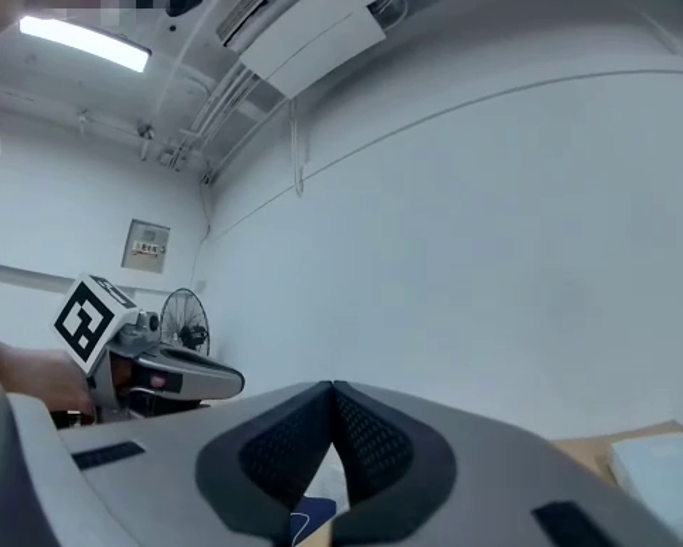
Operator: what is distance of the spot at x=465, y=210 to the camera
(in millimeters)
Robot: About 748 millimeters
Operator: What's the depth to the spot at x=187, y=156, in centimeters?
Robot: About 202 centimeters
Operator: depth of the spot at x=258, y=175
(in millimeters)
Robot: About 1799 millimeters
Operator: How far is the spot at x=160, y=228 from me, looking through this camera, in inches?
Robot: About 77 inches
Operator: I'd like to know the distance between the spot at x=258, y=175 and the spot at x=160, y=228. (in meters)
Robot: About 1.35 meters
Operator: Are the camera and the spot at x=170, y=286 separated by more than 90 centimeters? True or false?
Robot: True
